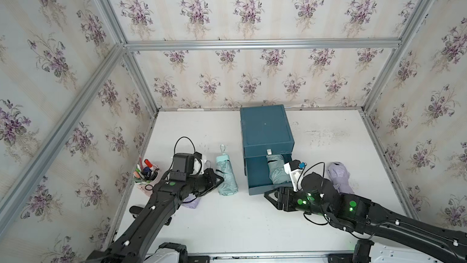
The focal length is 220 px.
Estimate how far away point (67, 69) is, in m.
0.696
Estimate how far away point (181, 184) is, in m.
0.605
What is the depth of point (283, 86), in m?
1.179
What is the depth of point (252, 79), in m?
1.146
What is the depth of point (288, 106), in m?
1.264
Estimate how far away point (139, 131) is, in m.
1.126
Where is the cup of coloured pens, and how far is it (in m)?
(144, 169), 0.877 m
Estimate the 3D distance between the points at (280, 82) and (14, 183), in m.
1.012
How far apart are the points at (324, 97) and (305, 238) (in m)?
0.740
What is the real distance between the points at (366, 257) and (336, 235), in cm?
18.8
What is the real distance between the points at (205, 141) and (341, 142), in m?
0.673
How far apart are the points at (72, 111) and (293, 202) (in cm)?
71.7
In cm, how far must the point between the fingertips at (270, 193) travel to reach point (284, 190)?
9.1
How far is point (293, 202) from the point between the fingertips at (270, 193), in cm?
10.8
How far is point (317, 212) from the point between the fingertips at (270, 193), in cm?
17.6
